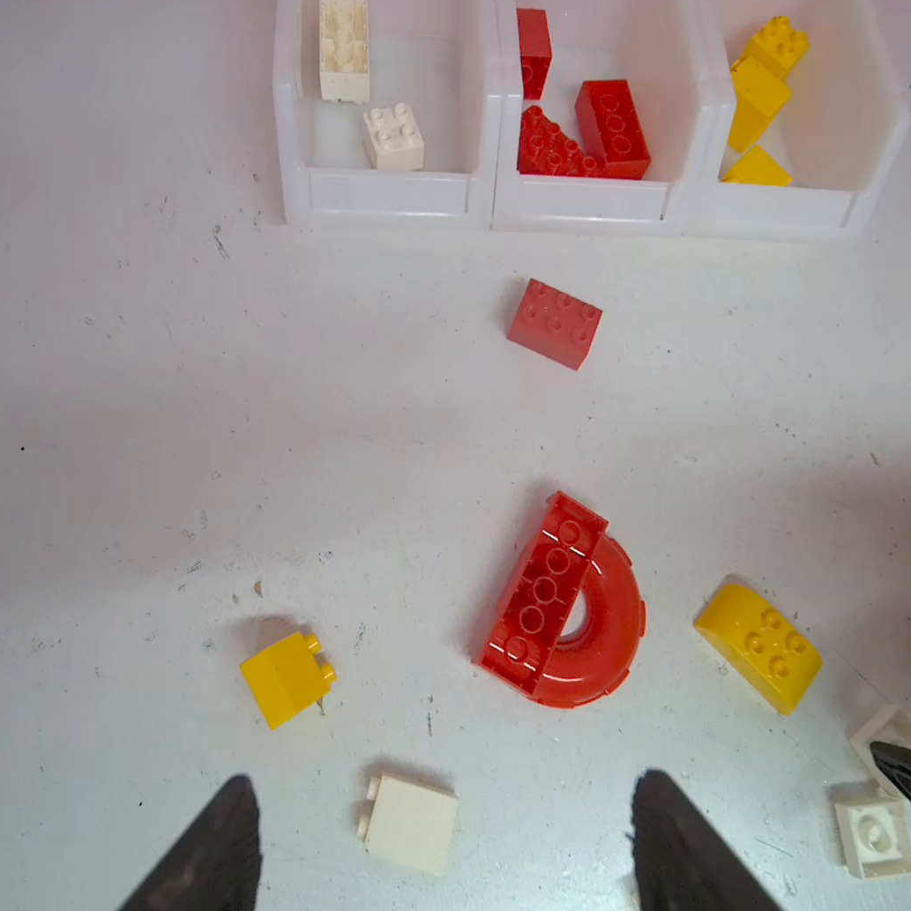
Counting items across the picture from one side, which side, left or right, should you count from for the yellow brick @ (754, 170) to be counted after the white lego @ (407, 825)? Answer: Left.
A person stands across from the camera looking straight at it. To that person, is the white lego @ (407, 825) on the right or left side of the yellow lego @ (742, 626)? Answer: Right.
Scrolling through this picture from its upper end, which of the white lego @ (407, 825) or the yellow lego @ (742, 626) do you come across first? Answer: The yellow lego.
